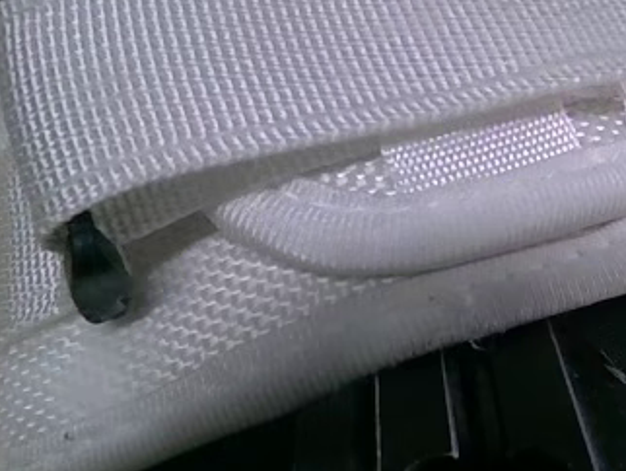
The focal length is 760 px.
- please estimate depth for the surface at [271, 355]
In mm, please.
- About 69 millimeters from the camera.
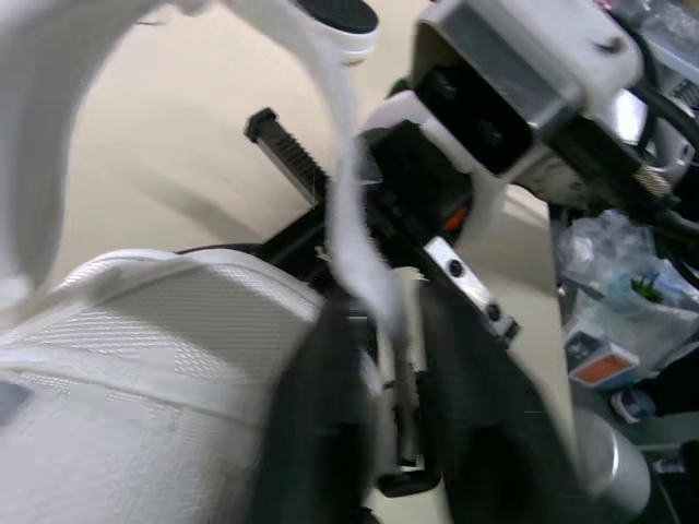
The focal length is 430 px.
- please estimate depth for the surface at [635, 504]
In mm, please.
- About 324 millimeters from the camera.
